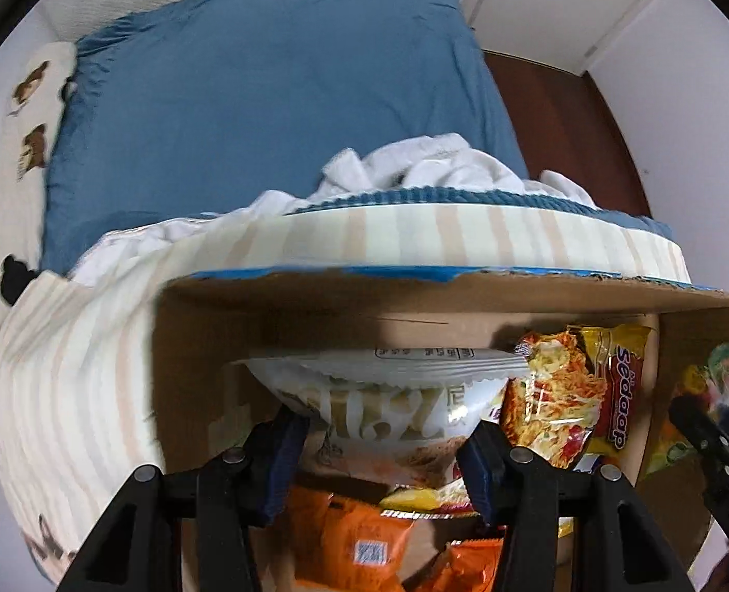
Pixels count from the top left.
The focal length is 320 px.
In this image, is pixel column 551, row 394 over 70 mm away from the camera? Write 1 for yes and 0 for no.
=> 1
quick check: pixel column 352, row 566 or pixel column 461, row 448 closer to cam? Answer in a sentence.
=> Out of pixel column 352, row 566 and pixel column 461, row 448, closest to the camera is pixel column 461, row 448.
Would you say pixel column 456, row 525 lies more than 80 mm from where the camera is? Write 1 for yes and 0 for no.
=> 1
